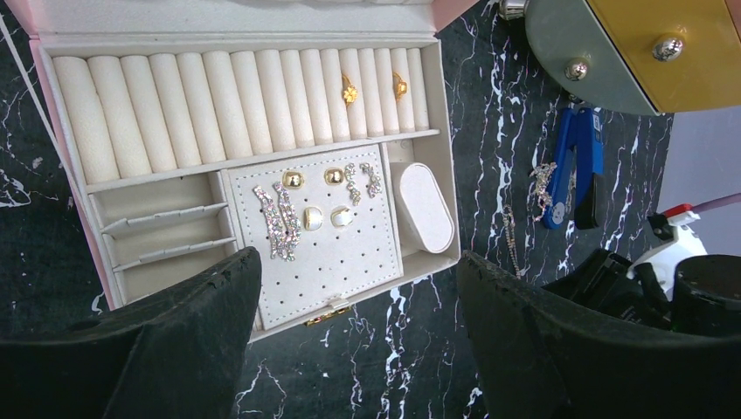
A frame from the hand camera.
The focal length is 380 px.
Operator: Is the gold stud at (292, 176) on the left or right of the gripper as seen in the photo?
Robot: Looks like left.
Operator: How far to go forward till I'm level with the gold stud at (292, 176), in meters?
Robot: Roughly 0.079 m.
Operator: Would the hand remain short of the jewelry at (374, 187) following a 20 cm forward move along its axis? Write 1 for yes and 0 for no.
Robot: 0
